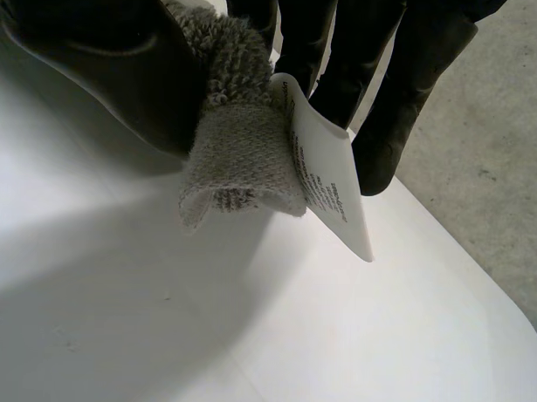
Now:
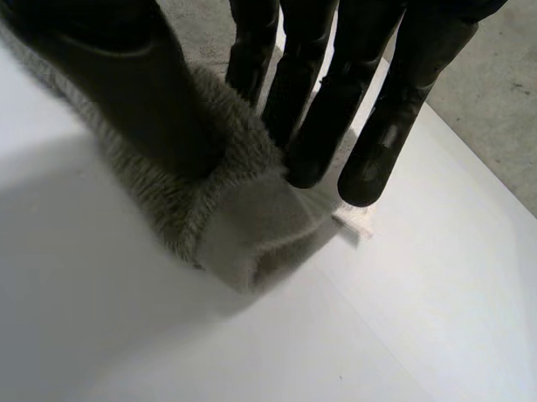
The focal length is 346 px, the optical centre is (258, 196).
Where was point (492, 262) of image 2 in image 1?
[463, 364]
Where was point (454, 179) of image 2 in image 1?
[426, 267]
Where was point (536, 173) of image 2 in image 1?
[509, 255]
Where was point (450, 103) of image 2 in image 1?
[423, 183]
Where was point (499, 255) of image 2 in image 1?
[471, 355]
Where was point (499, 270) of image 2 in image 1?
[472, 375]
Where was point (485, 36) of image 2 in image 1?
[451, 124]
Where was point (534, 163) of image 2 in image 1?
[506, 246]
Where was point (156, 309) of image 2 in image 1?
out of view
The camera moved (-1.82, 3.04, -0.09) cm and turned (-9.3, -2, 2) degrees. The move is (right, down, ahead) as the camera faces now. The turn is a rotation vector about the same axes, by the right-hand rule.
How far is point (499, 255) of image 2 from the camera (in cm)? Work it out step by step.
Match in image 1: (471, 355)
Lens distortion: small
Without the rotation = (471, 355) rotated by (9.3, 2, -2) degrees = (480, 287)
Disparity in y = 287 − 255 = 32 px
Pixels from centre = 287 − 196 = 91 px
Depth = (focal length × move down − pixels from centre × move ahead) / disparity = (346 × 3.04 − 91 × (-0.09)) / 32 = (1051.84 − (-8.19)) / 32 = 1060.03 / 32 = 33.1 cm
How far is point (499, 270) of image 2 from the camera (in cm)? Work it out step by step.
Match in image 1: (472, 375)
Lens distortion: small
Without the rotation = (472, 375) rotated by (9.3, 2, -2) degrees = (479, 305)
Disparity in y = 305 − 270 = 35 px
Pixels from centre = 305 − 196 = 109 px
Depth = (focal length × move down − pixels from centre × move ahead) / disparity = (346 × 3.04 − 109 × (-0.09)) / 35 = (1051.84 − (-9.81)) / 35 = 1061.65 / 35 = 30.3 cm
